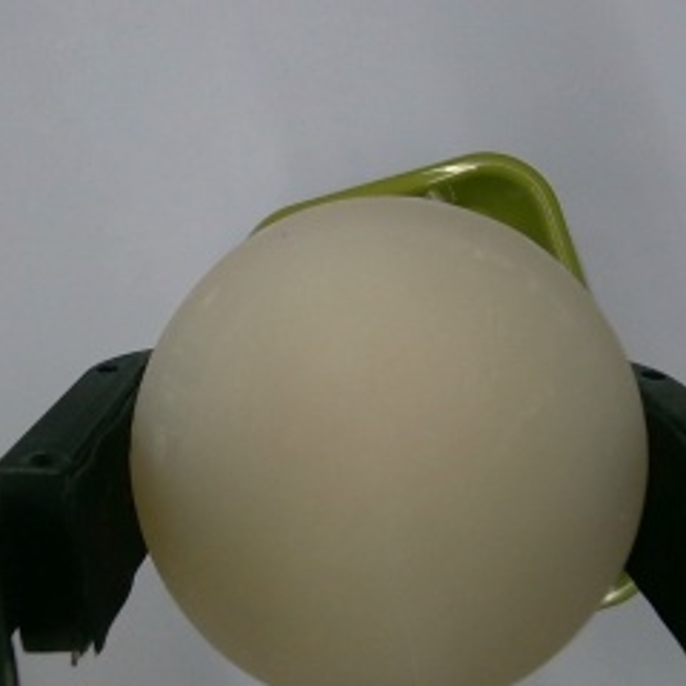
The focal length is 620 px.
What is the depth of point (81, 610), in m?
0.066
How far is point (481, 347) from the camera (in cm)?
6.6
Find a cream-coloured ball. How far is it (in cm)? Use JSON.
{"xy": [390, 427], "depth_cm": 6.5}
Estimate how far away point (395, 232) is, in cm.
7.1
